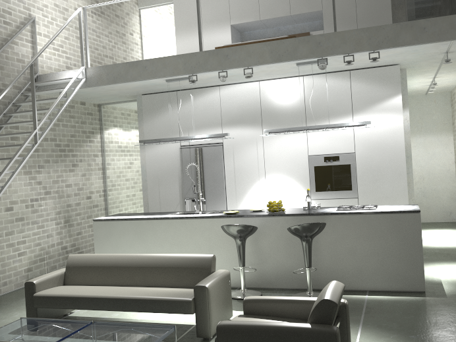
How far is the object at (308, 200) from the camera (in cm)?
798.9
